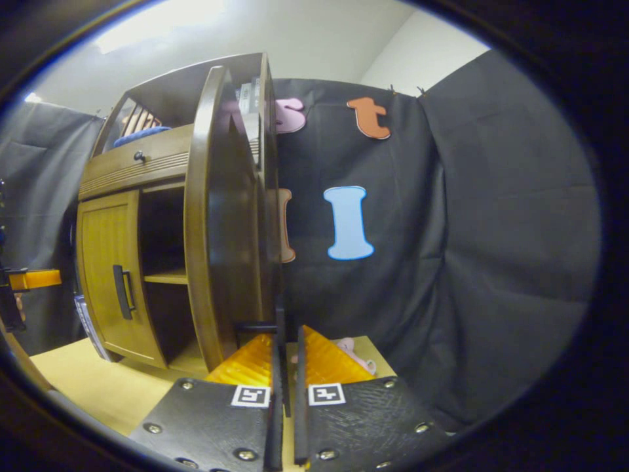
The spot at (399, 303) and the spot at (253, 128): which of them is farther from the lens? the spot at (399, 303)
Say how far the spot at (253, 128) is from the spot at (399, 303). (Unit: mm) roughly 876 millimeters
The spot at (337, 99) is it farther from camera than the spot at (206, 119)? yes
